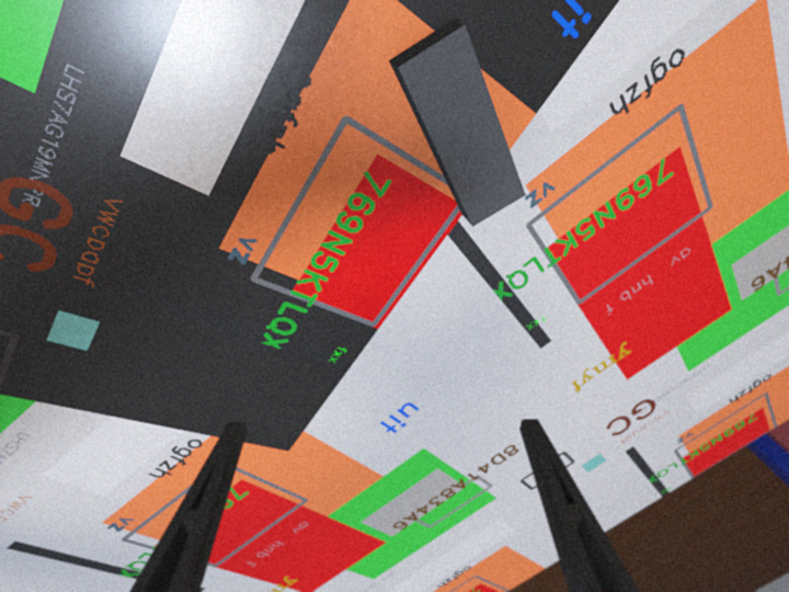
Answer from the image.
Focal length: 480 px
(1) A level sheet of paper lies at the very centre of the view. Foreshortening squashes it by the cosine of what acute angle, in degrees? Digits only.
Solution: 38
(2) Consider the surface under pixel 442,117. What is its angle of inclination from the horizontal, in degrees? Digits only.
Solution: 0
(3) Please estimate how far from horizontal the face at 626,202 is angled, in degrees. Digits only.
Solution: 0
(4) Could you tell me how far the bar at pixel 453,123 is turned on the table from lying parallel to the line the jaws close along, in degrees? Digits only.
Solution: 62
